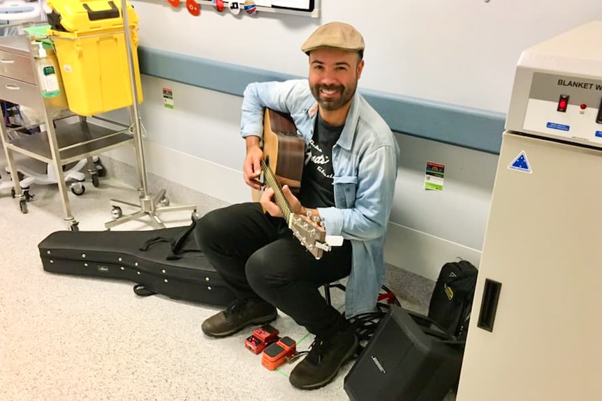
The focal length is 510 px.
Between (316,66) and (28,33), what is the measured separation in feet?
4.81

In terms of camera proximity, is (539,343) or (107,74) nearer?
(539,343)

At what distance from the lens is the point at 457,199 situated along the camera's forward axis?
1.93m

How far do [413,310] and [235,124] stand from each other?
1.22 metres

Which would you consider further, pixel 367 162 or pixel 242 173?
pixel 242 173

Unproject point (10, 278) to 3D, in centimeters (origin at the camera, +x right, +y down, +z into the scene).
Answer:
(-131, 35, 232)

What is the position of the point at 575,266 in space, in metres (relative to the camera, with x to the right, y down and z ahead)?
(0.54, 0.13, 1.01)

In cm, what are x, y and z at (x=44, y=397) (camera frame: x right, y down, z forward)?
(-86, 66, 171)

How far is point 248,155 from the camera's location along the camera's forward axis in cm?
199

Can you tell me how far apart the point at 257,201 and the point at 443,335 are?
88 centimetres

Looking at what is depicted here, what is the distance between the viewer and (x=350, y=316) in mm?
1840

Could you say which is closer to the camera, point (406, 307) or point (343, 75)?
point (343, 75)

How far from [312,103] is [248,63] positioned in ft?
1.97

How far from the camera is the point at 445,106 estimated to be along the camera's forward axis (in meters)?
1.78

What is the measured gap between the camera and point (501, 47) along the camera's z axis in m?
1.66

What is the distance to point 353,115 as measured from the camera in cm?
171

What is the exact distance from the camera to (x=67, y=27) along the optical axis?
2230mm

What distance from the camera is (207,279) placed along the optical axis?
208 centimetres

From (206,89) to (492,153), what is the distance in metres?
1.44

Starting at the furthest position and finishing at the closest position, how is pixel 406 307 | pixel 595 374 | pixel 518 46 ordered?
1. pixel 406 307
2. pixel 518 46
3. pixel 595 374

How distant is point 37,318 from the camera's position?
208cm

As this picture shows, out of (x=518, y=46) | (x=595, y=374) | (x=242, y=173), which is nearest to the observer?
(x=595, y=374)

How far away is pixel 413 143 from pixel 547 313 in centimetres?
101
